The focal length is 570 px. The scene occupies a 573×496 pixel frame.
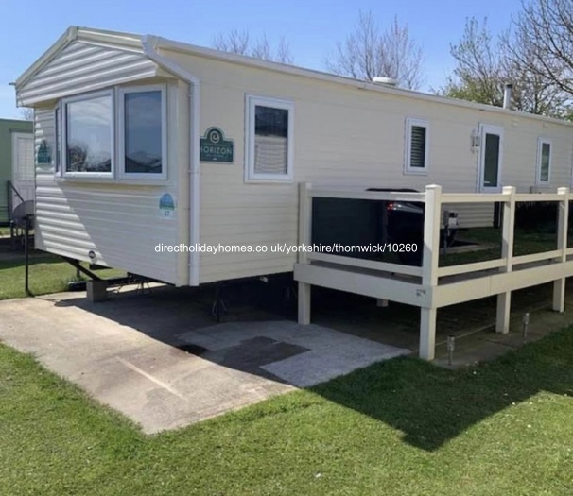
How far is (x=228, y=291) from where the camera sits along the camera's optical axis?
7.27 meters

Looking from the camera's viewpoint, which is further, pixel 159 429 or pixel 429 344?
pixel 429 344

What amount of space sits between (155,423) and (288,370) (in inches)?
52.4

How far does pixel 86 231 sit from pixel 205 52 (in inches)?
105

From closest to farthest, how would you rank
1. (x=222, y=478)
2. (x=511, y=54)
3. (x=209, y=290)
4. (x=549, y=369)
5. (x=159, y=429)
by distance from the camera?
1. (x=222, y=478)
2. (x=159, y=429)
3. (x=549, y=369)
4. (x=209, y=290)
5. (x=511, y=54)

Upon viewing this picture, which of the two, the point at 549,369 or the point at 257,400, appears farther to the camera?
the point at 549,369

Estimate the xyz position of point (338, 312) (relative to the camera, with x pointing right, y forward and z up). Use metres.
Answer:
(0.63, 6.82, -0.77)

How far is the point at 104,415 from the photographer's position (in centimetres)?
371

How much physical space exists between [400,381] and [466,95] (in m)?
15.4

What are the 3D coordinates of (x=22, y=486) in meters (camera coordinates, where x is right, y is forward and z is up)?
(-1.34, 2.87, -1.20)

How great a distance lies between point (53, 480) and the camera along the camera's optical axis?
2928mm

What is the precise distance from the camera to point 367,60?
2109 cm

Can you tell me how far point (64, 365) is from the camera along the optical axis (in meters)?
4.71

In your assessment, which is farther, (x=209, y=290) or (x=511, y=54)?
(x=511, y=54)

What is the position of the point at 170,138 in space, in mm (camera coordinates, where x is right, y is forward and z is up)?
(-1024, 5027, 970)

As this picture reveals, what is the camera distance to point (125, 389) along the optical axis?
4191mm

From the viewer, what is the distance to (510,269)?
579cm

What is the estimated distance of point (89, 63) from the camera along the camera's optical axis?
19.4ft

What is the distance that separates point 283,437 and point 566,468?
159 centimetres

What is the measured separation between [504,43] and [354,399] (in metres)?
15.2

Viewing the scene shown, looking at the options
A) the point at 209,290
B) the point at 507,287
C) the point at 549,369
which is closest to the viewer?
the point at 549,369

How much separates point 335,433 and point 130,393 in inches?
61.4

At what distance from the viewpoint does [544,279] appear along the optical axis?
20.9ft
